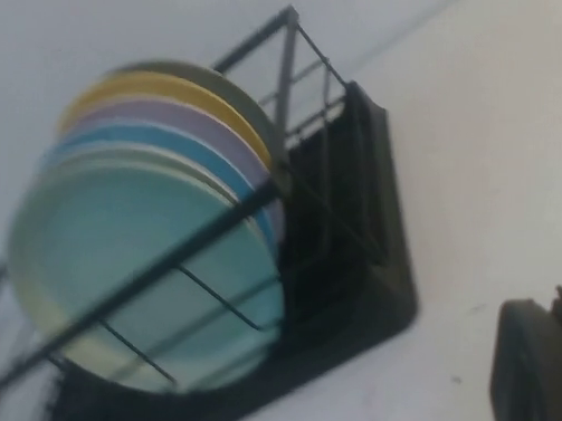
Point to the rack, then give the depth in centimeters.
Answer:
(355, 225), 45.7 centimeters

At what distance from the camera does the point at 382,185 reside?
51.5 centimetres

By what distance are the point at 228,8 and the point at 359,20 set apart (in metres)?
0.146

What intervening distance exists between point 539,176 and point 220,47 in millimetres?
457

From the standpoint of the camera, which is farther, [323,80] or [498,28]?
[323,80]

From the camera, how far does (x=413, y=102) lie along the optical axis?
62.9cm

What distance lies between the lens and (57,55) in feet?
2.662

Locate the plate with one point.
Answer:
[139, 258]

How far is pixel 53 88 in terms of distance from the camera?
2.747 ft

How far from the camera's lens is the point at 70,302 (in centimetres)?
48.3

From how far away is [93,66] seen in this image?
81.4 centimetres

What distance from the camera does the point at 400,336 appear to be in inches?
16.47

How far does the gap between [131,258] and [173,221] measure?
1.81 inches

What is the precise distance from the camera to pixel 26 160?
901 millimetres

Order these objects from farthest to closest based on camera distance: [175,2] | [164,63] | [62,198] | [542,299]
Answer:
[175,2] > [164,63] > [62,198] > [542,299]

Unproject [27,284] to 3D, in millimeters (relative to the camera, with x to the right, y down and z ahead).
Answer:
(-177, 52, 474)

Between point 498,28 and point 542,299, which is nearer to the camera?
point 542,299

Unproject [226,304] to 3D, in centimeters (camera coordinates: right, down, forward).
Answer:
(-3.7, 6.3, 45.1)

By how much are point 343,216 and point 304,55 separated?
338mm
